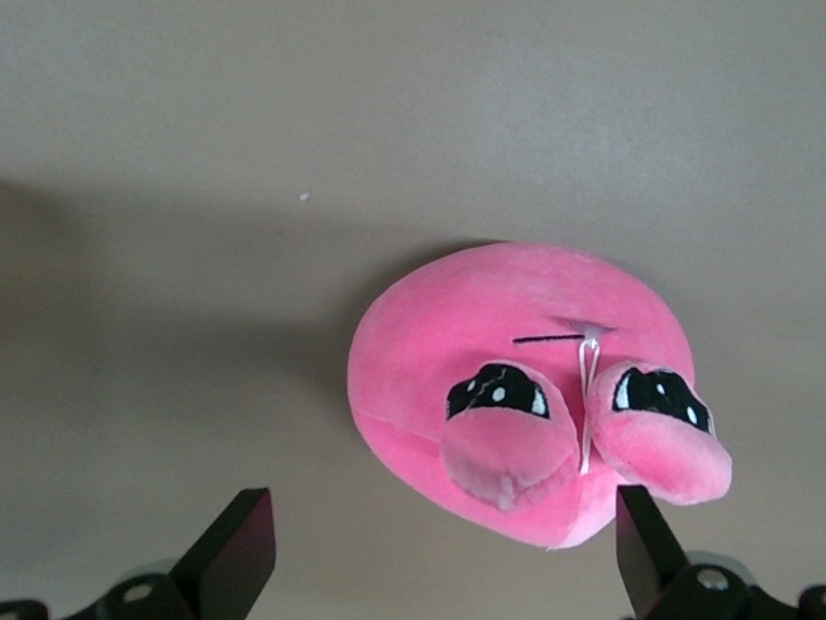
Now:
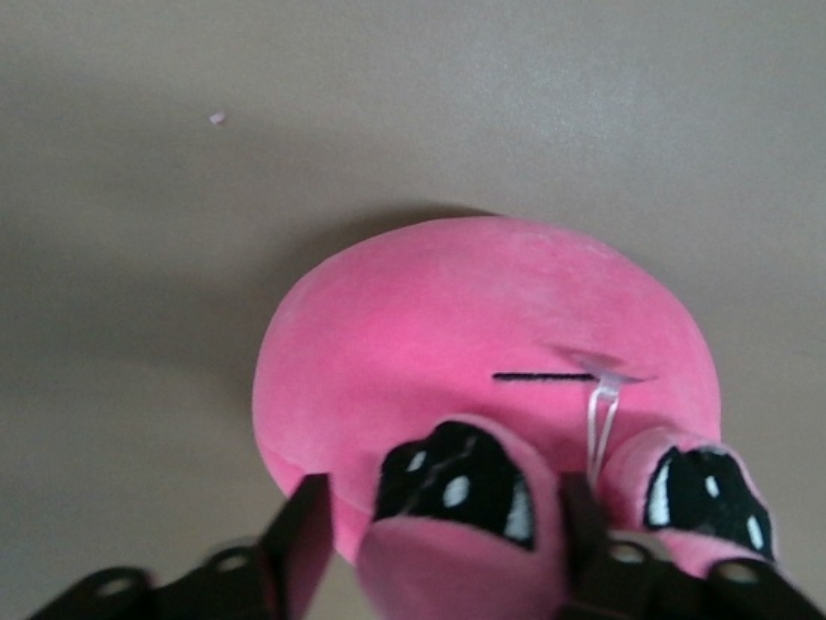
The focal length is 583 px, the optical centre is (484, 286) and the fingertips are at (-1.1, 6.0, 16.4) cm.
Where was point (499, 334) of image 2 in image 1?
[515, 313]
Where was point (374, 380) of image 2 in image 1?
[434, 353]
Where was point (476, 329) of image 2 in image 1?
[499, 312]
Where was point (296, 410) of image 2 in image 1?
[383, 382]
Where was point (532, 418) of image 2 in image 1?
[542, 363]
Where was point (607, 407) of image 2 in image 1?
[592, 352]
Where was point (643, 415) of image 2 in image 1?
[618, 356]
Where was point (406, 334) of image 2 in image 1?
[452, 320]
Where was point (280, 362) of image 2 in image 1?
[367, 354]
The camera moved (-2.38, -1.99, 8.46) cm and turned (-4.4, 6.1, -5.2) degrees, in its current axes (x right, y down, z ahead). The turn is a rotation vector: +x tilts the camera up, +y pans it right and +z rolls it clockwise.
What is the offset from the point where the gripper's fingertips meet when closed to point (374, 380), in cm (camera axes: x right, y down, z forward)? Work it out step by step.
Same point in image 1: (434, 353)
Lens distortion: small
With the camera's turn undone = (434, 353) rotated by (4.4, -6.1, 5.2) degrees = (367, 301)
Shift in y = 301 - 380 = -79 px
Pixels from centre = 301 - 286 = 15 px
Depth = (focal length * move down - pixels from centre * move ahead) / shift = (583 * (-1.99) - 15 * 8.46) / (-79) = (-1160.17 - 126.9) / (-79) = -1287.07 / (-79) = 16.3 cm
Right of the camera = (x - centre x) * depth / focal length = (374 - 484) * 16.3 / 583 = -3.1 cm
Down from the camera = (y - centre y) * depth / focal length = (380 - 286) * 16.3 / 583 = 2.6 cm
From the fingertips = (right, down, depth) - fingertips = (-3.1, 2.6, 16.3) - (-1.1, 6.0, 16.4) = (-2.0, -3.4, -0.1) cm
Would closing now pinch that exact spot? no
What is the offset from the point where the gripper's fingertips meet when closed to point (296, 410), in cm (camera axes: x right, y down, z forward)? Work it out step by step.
Same point in image 1: (383, 382)
Lens distortion: small
With the camera's turn undone = (383, 382) rotated by (4.4, -6.1, 5.2) degrees = (312, 326)
Shift in y = 326 - 410 = -84 px
Pixels from centre = 326 - 286 = 40 px
Depth = (focal length * move down - pixels from centre * move ahead) / shift = (583 * (-1.99) - 40 * 8.46) / (-84) = (-1160.17 - 338.4) / (-84) = -1498.57 / (-84) = 17.8 cm
Right of the camera = (x - centre x) * depth / focal length = (296 - 484) * 17.8 / 583 = -5.7 cm
Down from the camera = (y - centre y) * depth / focal length = (410 - 286) * 17.8 / 583 = 3.8 cm
From the fingertips = (right, down, depth) - fingertips = (-5.7, 3.8, 17.8) - (-1.1, 6.0, 16.4) = (-4.6, -2.2, 1.4) cm
Would closing now pinch that exact spot? no
